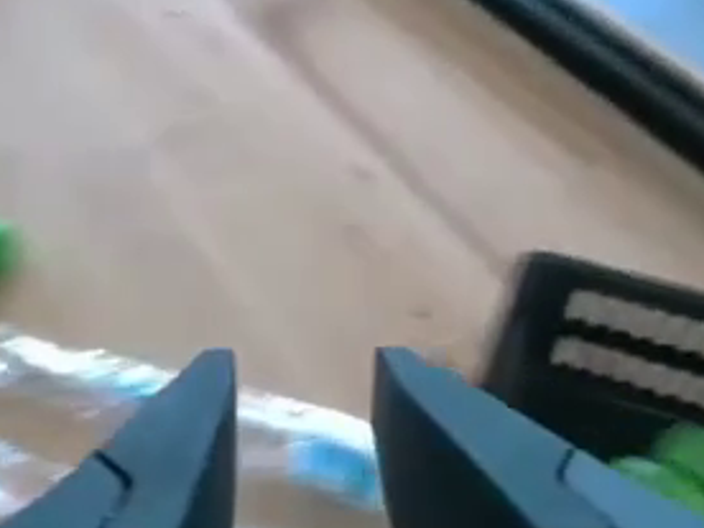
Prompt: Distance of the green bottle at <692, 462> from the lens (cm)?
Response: 26.9

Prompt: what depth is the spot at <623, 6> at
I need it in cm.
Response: 164.6

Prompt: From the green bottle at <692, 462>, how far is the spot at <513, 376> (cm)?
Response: 5.9

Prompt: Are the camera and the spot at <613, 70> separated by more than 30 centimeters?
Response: yes

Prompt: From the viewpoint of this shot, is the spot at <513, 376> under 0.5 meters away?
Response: yes

